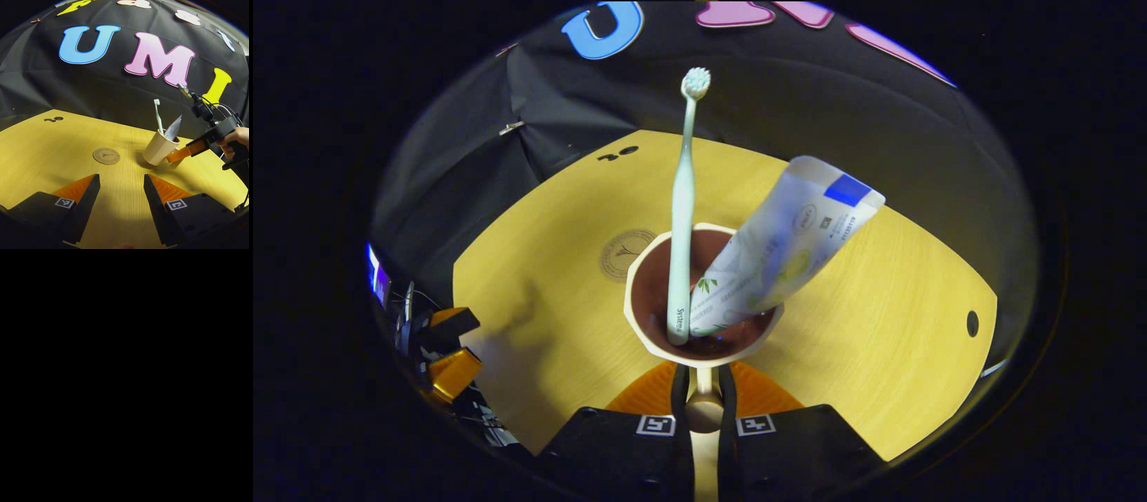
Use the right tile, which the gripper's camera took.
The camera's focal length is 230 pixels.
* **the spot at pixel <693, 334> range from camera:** 11.8 cm
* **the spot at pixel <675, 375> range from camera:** 10.7 cm
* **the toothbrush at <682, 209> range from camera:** 10.8 cm
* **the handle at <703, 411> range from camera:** 8.2 cm
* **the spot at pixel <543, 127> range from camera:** 59.9 cm
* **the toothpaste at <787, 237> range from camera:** 7.0 cm
